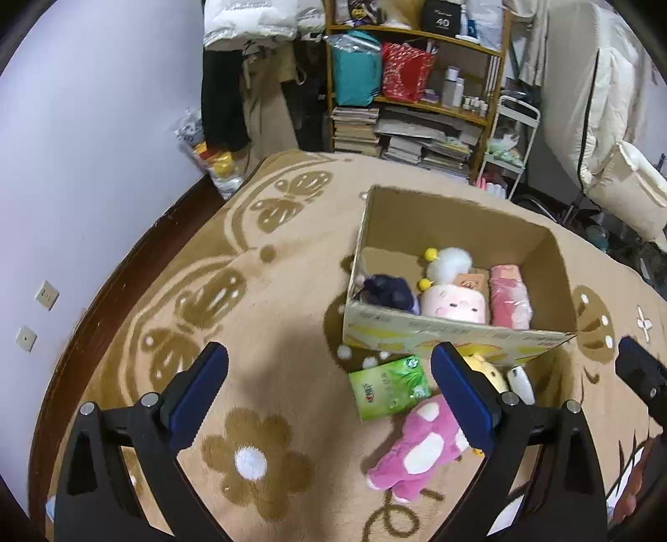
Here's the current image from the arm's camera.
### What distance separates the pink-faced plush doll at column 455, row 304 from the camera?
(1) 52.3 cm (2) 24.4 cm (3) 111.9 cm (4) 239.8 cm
2

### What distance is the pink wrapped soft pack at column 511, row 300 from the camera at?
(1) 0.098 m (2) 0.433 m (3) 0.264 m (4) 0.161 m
3

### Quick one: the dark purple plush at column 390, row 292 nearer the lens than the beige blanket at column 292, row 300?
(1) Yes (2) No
1

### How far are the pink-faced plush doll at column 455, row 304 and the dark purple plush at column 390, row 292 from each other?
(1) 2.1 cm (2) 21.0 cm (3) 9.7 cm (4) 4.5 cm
3

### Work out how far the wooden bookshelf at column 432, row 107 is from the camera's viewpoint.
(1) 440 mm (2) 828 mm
2

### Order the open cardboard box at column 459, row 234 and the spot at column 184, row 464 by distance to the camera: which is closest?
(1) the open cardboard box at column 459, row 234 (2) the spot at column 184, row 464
2

